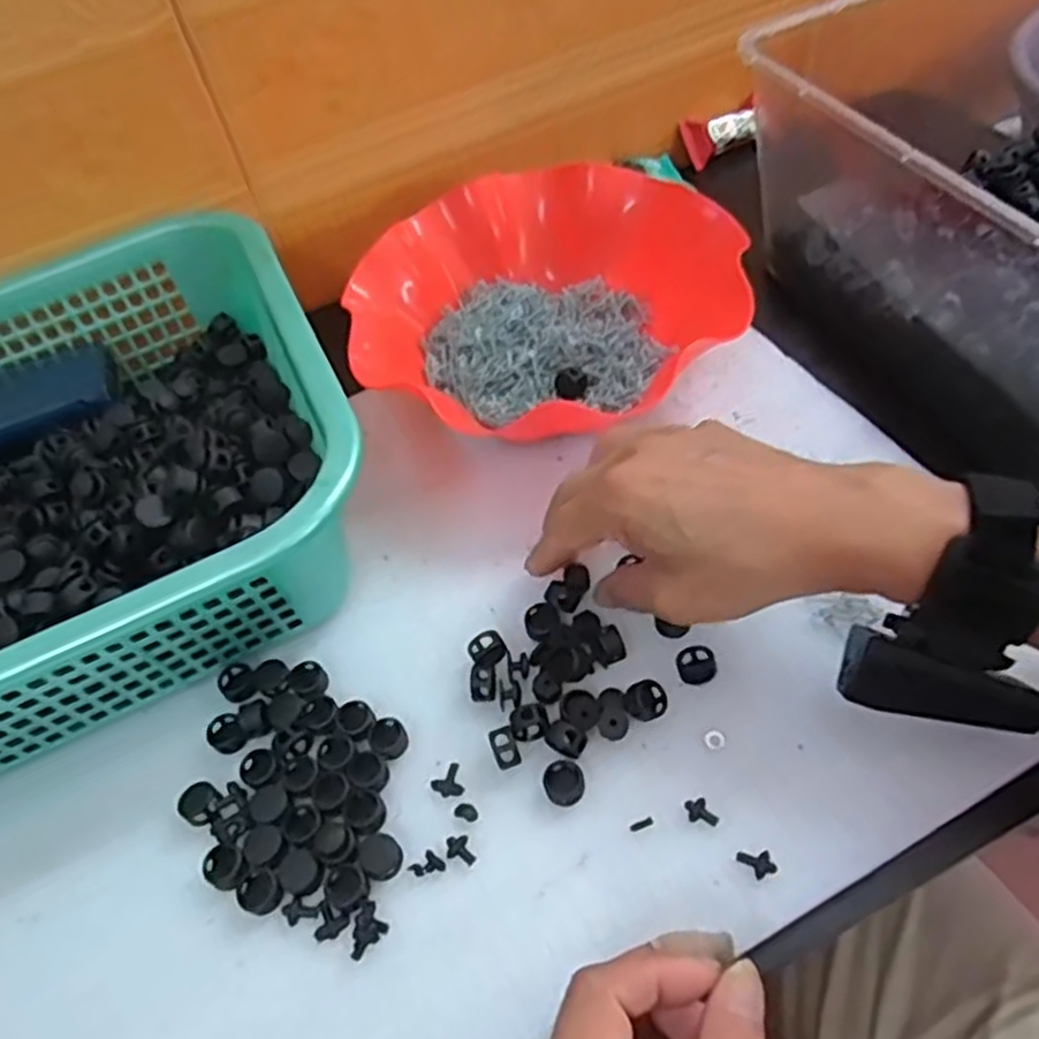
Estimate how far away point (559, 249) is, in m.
0.474
